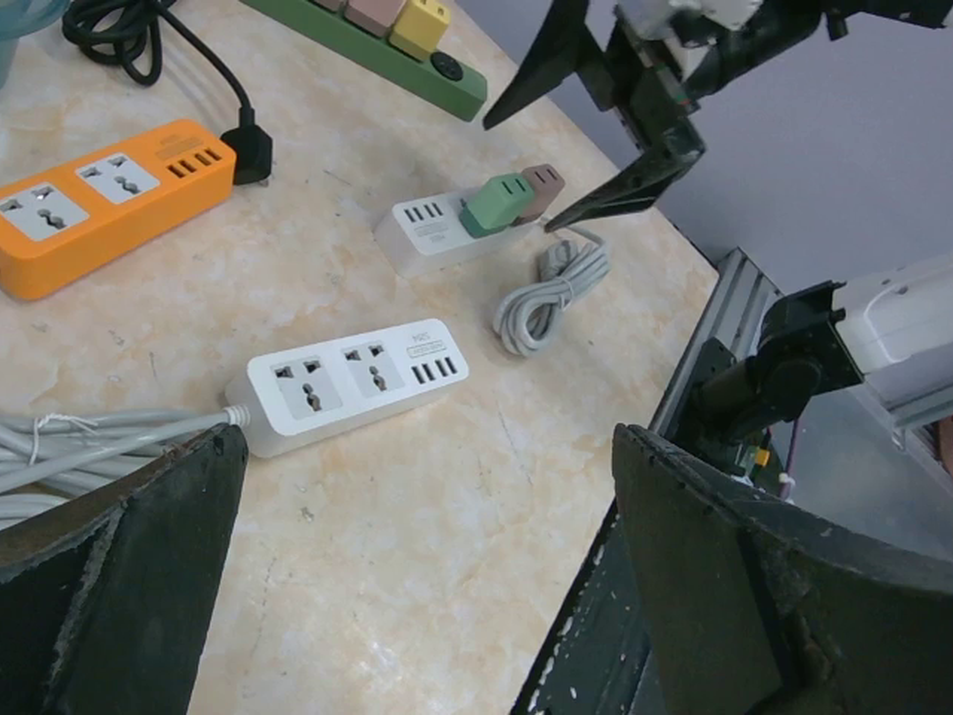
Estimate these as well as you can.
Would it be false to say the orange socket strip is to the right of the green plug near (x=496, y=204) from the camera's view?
yes
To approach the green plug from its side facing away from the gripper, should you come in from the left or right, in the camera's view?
right
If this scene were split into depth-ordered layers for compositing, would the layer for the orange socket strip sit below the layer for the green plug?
no
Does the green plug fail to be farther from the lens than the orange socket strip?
no
